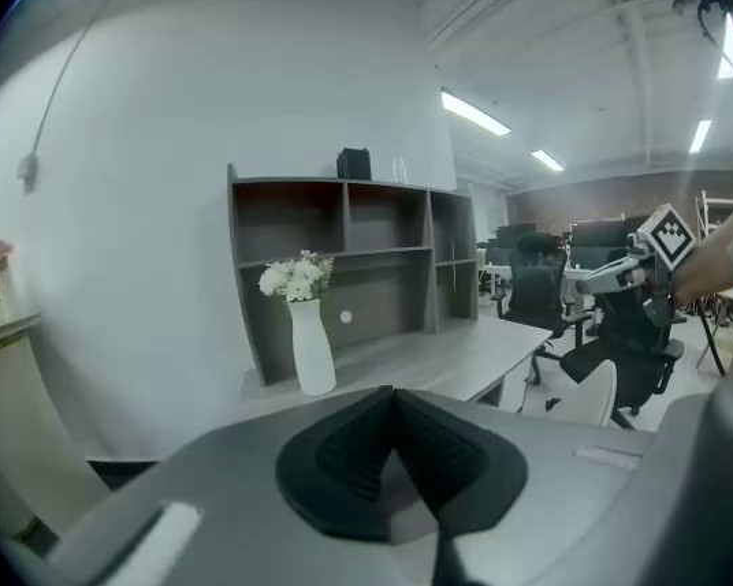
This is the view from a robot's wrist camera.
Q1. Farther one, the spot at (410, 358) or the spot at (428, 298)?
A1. The spot at (428, 298), by depth.

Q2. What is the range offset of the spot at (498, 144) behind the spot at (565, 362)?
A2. It's 1888 millimetres farther away.

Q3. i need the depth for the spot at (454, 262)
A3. 791 millimetres, roughly.

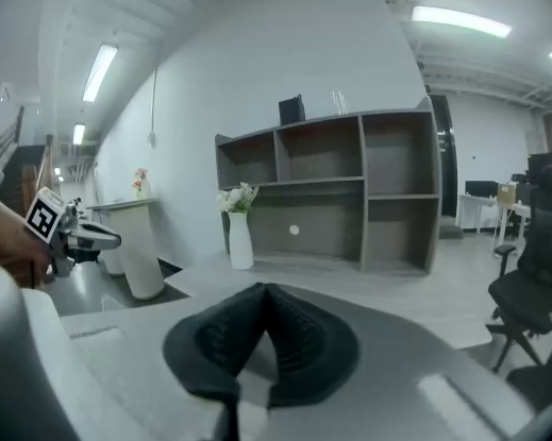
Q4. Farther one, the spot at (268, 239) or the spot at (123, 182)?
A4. The spot at (123, 182), by depth.

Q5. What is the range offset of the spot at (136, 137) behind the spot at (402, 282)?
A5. It's 870 millimetres farther away.

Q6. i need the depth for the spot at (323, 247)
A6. 745 millimetres, roughly.

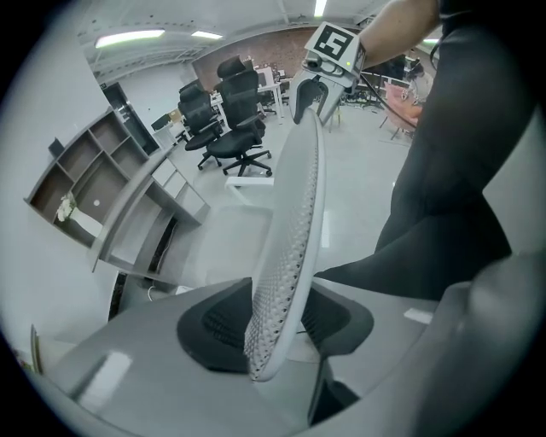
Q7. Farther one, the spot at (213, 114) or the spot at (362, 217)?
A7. The spot at (213, 114), by depth.

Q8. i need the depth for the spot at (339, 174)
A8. 1265 millimetres, roughly.

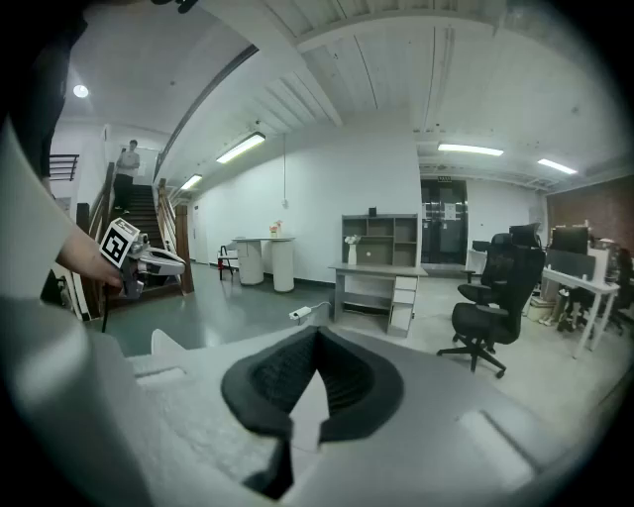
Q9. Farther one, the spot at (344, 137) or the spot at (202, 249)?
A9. The spot at (202, 249), by depth.

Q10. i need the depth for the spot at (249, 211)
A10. 2787 millimetres, roughly.

